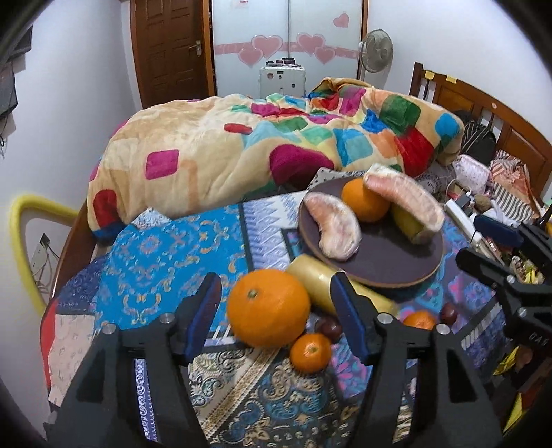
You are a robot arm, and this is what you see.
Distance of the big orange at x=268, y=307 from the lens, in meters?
0.137 meters
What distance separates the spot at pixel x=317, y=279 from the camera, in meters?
0.176 meters
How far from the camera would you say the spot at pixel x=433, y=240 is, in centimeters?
21.6 centimeters
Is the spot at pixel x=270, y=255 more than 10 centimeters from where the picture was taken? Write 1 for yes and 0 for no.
1
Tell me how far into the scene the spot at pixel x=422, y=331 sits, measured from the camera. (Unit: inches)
2.5 inches
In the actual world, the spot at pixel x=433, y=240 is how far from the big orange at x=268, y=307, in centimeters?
22.4 centimeters
